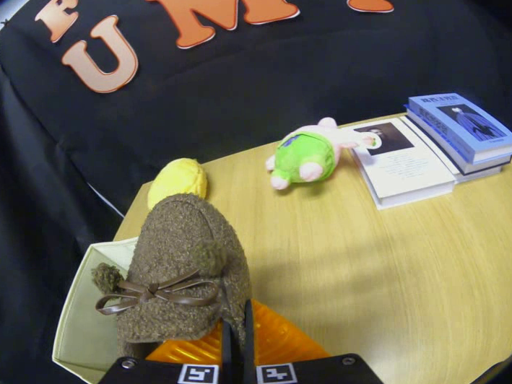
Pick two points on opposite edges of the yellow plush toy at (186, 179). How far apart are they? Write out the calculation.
Actual size: about 13.7 cm
Edges: (150, 187), (206, 175)
Size in pixels = sqrt((206 - 150)^2 + (187 - 175)^2) = 57 px
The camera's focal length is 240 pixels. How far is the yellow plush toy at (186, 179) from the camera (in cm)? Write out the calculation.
Depth = focal length * actual size / size in pixels = 240 * 13.7 / 57 = 57.7 cm
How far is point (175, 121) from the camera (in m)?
0.71
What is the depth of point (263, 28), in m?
0.45
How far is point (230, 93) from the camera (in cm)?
61.7
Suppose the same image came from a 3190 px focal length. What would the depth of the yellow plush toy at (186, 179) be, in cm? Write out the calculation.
Depth = focal length * actual size / size in pixels = 3190 * 13.7 / 57 = 766.7 cm
